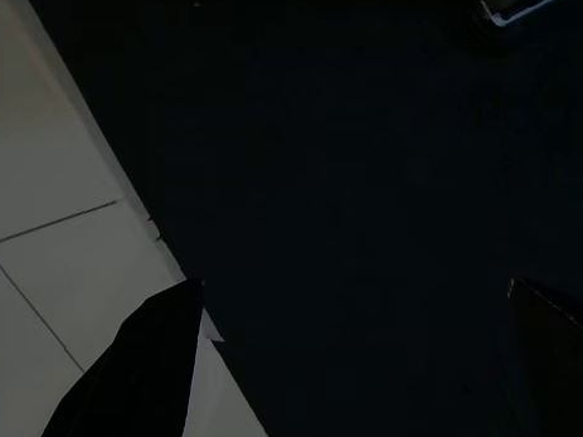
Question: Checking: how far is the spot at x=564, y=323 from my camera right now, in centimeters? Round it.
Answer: 9 centimeters

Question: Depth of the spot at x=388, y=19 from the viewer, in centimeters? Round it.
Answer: 52 centimeters

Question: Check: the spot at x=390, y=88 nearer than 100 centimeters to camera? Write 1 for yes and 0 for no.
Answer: 1

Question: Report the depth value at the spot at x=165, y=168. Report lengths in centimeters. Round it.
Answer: 60 centimeters

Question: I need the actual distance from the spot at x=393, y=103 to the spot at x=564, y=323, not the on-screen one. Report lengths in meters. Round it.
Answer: 0.49 meters

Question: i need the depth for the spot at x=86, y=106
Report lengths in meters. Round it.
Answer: 0.58 meters

